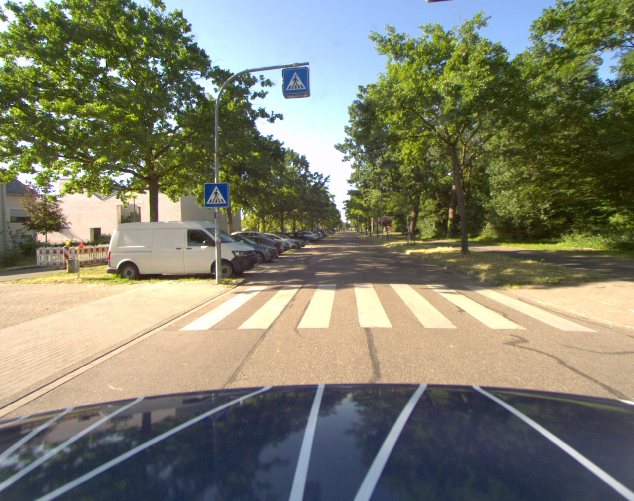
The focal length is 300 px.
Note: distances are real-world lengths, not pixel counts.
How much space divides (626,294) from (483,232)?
23644 millimetres

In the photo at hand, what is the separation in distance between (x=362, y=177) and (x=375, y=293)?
24.5m

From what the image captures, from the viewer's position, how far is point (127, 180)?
55.2 ft

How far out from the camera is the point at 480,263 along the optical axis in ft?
39.5

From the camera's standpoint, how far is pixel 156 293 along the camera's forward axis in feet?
29.1

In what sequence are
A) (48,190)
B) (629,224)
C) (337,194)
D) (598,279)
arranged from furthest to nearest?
(337,194), (48,190), (629,224), (598,279)

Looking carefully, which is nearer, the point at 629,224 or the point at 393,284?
the point at 393,284

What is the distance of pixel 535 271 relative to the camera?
31.4ft

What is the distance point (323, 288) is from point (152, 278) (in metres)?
7.62

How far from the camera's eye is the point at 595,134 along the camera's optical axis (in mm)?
12665

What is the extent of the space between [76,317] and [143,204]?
136 ft

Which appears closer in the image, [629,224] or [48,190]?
[629,224]

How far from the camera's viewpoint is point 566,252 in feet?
47.2

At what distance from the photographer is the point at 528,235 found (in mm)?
22775

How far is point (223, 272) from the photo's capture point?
9.90m

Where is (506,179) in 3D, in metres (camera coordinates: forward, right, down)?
(21.60, 13.96, -5.24)

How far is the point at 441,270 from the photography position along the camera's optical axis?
41.4 feet

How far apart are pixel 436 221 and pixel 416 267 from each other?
27.1 meters

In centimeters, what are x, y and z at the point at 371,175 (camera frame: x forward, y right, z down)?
(2986, 554, -755)

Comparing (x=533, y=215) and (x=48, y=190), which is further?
(x=48, y=190)

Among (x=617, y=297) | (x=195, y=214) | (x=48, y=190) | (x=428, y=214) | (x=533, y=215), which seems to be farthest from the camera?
(x=195, y=214)

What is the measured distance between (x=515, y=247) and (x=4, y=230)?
126 ft

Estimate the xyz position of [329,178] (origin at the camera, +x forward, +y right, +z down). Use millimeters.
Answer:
(58823, 2586, -14362)
